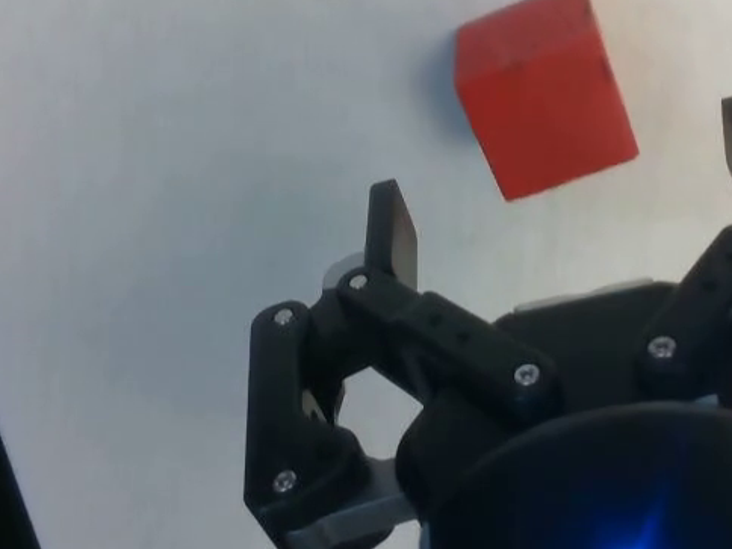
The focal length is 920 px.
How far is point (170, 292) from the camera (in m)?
0.413
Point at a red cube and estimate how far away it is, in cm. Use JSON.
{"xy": [536, 88], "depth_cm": 28.9}
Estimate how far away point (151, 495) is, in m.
0.494
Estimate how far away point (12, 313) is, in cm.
42.3
